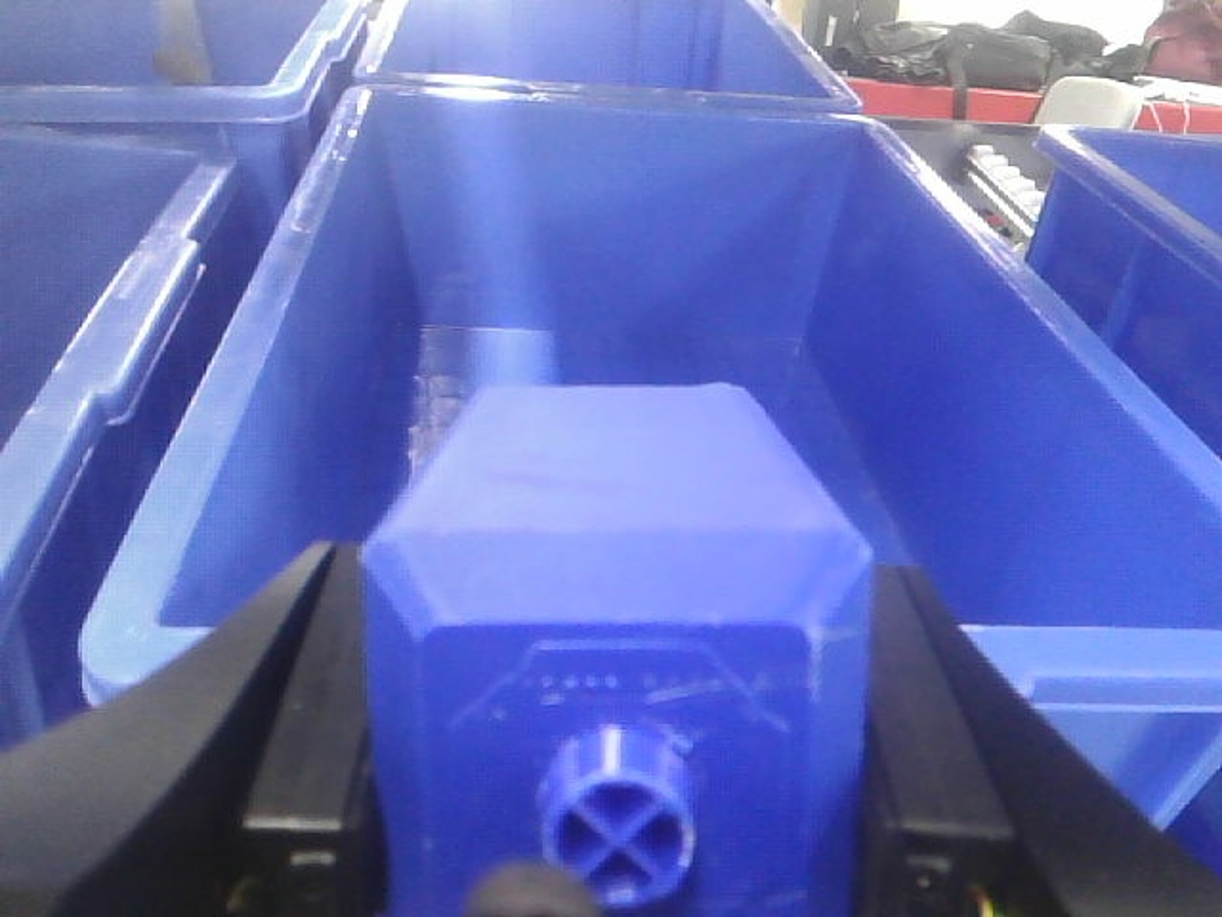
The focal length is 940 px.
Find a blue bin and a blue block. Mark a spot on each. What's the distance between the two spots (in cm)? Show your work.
Blue bin: pixel (697, 46), depth ≈ 98.7 cm
Blue block: pixel (617, 591), depth ≈ 7.7 cm
Gap in the image plane ≈ 41.5 cm
Depth gap = 98.7 − 7.7 = 91.0 cm
Straight-line distance = √(gap in the image plane² + depth gap²) = √(41.5² + 91.0²) = 100.0 cm
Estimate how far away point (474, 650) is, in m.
0.074
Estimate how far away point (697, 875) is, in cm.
7.9
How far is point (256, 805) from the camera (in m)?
0.078
